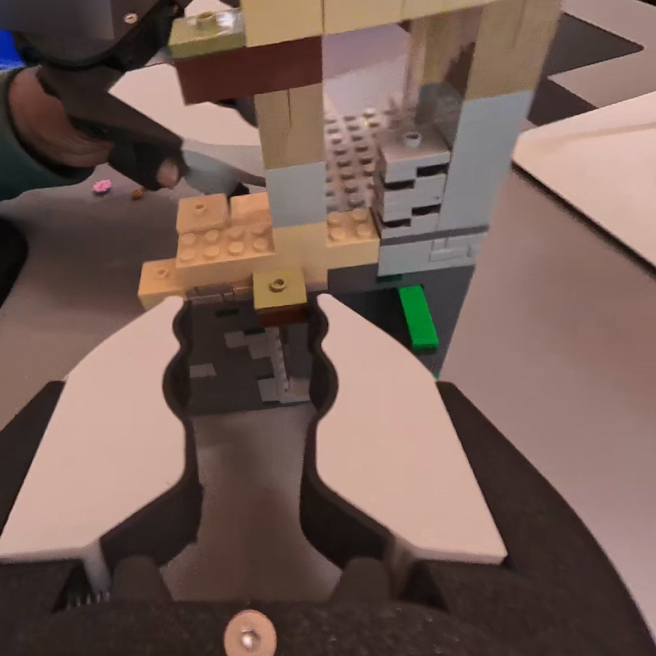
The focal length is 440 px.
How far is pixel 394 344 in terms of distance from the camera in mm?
109

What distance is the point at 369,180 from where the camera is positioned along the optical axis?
150mm

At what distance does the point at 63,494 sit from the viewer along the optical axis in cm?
6.3

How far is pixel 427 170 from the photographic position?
123 millimetres

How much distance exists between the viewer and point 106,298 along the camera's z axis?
260 mm

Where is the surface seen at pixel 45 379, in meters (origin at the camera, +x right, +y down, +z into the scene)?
(-0.158, 0.029, 0.222)

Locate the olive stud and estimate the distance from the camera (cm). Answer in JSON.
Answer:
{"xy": [279, 287], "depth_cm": 13.5}

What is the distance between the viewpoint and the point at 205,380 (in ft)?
0.598

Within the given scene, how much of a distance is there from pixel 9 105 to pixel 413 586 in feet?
1.032

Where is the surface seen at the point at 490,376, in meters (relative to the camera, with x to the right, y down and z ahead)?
(0.072, 0.023, 0.223)

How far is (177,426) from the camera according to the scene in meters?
0.078

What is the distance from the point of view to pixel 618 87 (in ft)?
1.254

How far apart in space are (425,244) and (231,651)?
0.387 ft
